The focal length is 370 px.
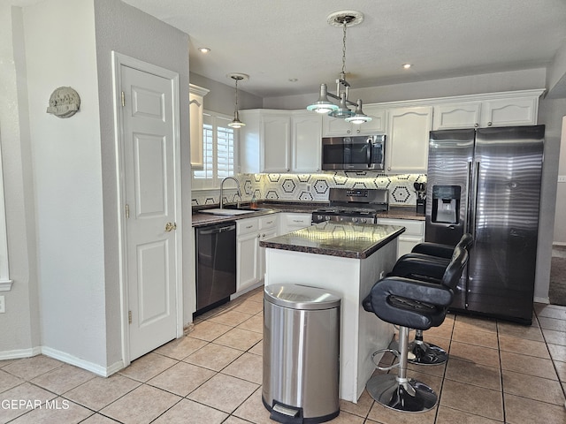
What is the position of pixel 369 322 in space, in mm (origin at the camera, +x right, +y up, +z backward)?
(565, -728, -2408)

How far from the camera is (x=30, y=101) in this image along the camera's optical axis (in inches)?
104

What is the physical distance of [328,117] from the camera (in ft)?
15.5

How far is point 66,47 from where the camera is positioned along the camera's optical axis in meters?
2.40

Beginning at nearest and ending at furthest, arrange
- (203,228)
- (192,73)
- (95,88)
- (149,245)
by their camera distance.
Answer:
(95,88), (149,245), (203,228), (192,73)

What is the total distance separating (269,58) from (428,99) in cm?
185

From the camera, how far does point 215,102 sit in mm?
4477

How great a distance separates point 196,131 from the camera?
3.63 metres

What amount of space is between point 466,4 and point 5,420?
3.76 m

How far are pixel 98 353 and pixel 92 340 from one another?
10 cm

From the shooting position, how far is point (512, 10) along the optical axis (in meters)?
2.51

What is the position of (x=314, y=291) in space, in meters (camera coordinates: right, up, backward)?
(0.18, -0.46, -2.14)

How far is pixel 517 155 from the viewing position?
3.30m

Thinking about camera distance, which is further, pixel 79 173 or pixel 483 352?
pixel 483 352

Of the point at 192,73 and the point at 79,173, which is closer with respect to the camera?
the point at 79,173

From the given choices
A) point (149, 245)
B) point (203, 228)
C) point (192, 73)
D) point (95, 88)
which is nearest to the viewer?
point (95, 88)

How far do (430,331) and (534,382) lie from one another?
91cm

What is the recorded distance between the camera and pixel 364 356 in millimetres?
2338

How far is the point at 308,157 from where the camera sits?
4875 millimetres

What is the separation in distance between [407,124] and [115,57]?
3.14 metres

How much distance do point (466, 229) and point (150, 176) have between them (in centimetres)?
288

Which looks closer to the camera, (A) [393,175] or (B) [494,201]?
(B) [494,201]

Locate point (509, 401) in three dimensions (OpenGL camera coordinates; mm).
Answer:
(1392, -1164, -2254)
